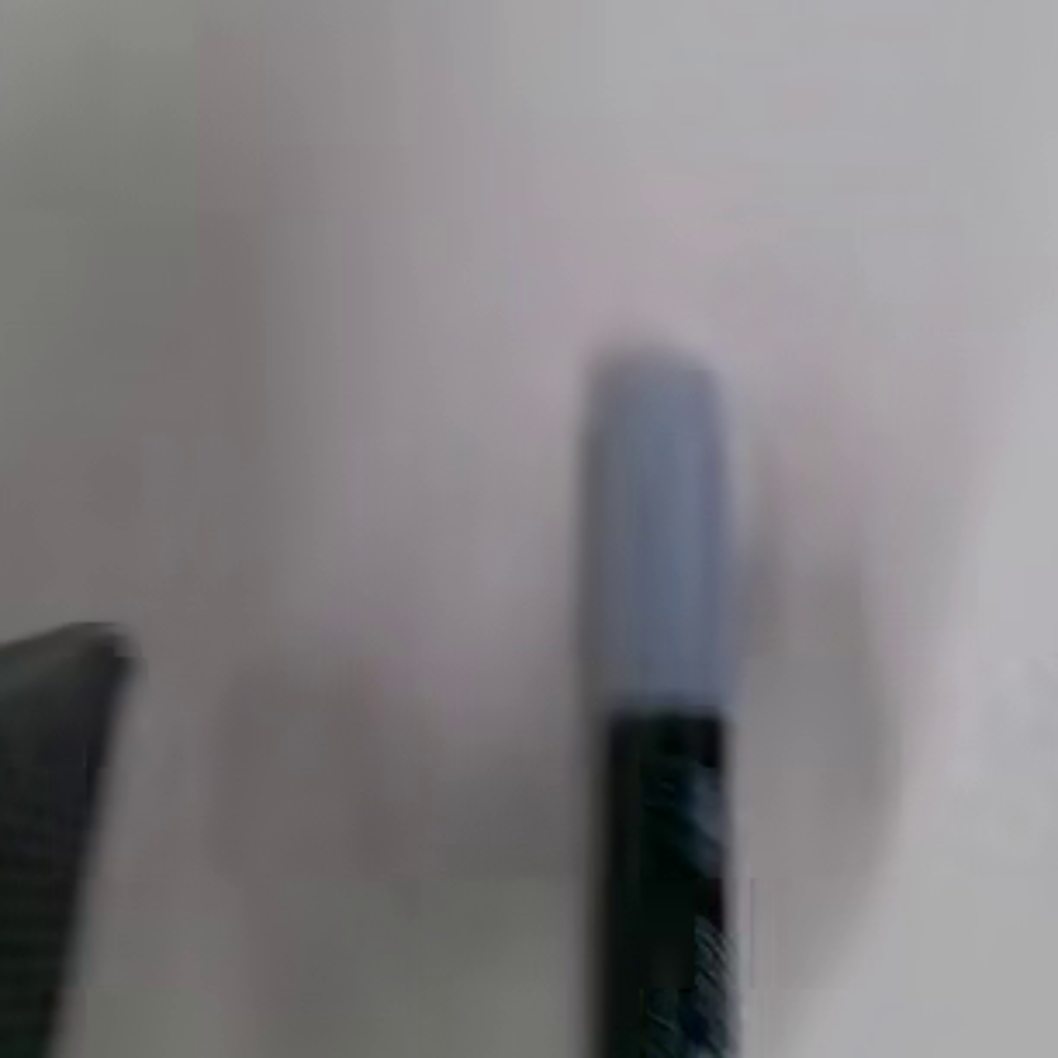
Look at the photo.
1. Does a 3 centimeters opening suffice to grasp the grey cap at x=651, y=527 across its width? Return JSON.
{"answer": true}
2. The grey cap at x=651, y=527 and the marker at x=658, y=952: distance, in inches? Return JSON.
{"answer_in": 1.5}
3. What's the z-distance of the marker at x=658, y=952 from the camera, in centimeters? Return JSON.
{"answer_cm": 10.1}
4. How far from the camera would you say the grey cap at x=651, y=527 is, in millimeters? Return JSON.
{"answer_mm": 120}
